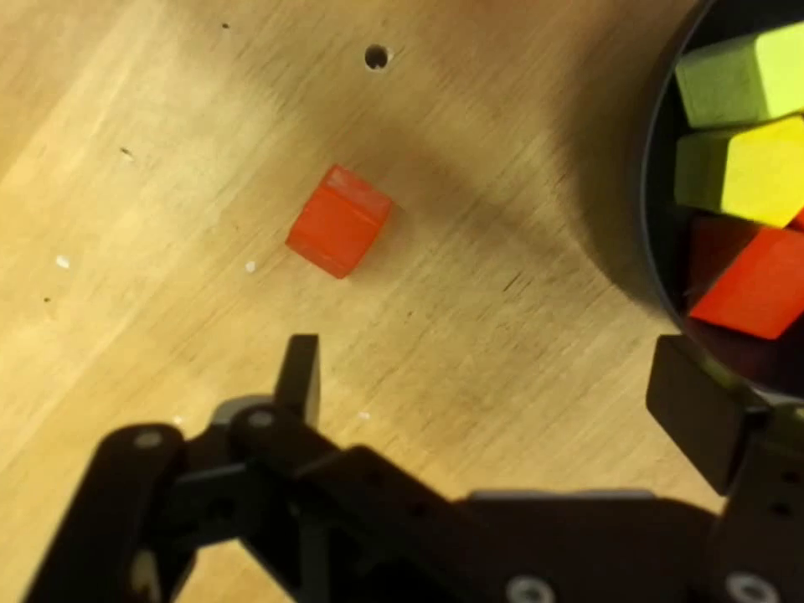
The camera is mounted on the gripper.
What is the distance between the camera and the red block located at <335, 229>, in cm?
Around 23.2 cm.
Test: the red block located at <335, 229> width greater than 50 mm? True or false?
false
